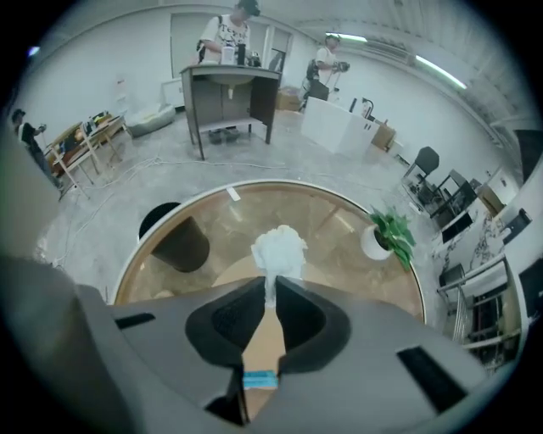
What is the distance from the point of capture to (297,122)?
2.110m

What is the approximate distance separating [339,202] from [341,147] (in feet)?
5.389

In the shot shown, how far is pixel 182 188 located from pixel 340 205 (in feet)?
3.092

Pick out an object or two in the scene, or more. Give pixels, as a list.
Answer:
- crumpled white paper tissue [278, 246]

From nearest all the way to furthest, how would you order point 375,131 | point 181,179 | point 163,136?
point 181,179 < point 163,136 < point 375,131

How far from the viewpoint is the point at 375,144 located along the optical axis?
8.474ft

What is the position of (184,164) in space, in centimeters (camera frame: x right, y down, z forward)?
(-74.1, -43.2, 93.5)

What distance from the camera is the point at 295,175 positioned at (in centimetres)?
103.9

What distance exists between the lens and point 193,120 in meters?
0.740

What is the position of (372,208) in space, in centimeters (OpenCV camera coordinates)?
(90.5, -6.3, 96.9)

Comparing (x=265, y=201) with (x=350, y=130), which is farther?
(x=350, y=130)

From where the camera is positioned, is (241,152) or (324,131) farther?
(324,131)

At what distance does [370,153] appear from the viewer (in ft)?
6.454

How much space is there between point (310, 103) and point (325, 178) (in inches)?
47.69

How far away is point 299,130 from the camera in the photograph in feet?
5.958

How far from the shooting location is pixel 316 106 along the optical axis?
1.332 m

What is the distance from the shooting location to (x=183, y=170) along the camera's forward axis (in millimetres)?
892

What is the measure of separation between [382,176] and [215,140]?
7.285 feet
